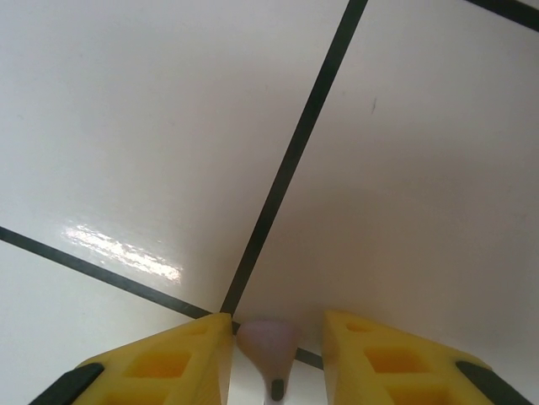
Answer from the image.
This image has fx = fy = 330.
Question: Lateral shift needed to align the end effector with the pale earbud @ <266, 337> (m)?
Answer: 0.003 to the left

